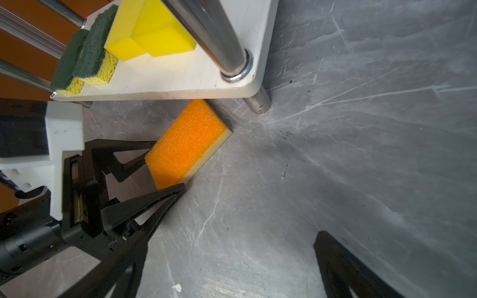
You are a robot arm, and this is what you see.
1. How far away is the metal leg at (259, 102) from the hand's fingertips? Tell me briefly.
approx 12.3 centimeters
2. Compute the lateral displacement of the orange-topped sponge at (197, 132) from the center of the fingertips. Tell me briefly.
Looks like 4.1 centimeters to the left.
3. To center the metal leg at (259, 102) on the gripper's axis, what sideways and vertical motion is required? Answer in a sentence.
Move the gripper 2.9 centimeters to the right and 4.5 centimeters up.
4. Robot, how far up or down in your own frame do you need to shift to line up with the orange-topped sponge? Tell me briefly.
Just 0.7 centimeters up.
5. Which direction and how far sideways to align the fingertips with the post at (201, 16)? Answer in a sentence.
I'd say 1.6 centimeters to the left.
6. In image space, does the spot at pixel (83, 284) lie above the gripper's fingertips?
No.
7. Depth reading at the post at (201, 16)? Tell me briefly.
Approximately 9.6 centimeters.
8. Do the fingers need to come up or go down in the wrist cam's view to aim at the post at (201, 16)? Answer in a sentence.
Go up to aim at the post at (201, 16).
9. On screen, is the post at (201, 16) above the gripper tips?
Yes.
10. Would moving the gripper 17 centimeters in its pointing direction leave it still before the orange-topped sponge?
no
